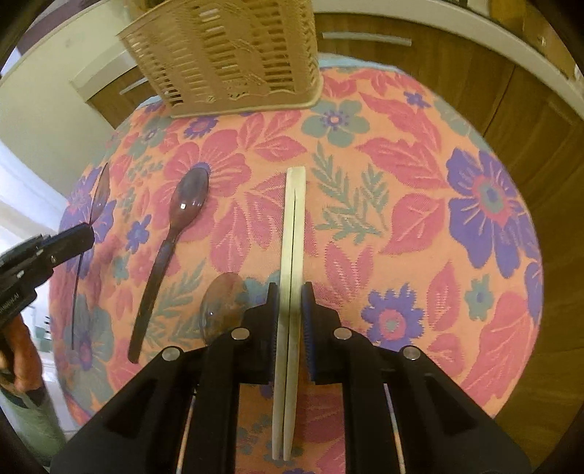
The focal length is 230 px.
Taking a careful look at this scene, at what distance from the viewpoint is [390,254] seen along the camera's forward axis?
13.0 cm

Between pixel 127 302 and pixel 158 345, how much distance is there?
0.167 feet

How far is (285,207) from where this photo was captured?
0.492 ft

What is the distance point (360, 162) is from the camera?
157mm

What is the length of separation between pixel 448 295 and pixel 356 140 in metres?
0.135

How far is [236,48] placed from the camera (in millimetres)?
131

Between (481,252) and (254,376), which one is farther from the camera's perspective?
(481,252)

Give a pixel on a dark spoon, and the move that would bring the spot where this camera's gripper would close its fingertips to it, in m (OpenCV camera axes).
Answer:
(172,244), offset (-0.092, -0.031, 0.025)

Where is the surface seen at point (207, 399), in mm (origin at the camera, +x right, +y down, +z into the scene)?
(-24, 46, 48)

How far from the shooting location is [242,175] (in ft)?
0.553

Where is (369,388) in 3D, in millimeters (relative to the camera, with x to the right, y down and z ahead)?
(23, 44, 52)

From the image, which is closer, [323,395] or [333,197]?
[323,395]

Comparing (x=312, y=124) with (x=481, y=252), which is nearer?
(x=481, y=252)

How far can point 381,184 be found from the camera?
148 mm

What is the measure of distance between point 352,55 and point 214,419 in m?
0.437

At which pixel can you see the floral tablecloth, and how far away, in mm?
(420, 219), 134 mm

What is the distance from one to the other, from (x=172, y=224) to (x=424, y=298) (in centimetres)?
18.7

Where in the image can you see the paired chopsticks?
[294,226]

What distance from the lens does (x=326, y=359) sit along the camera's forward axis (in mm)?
71

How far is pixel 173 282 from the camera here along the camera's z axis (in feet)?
0.482
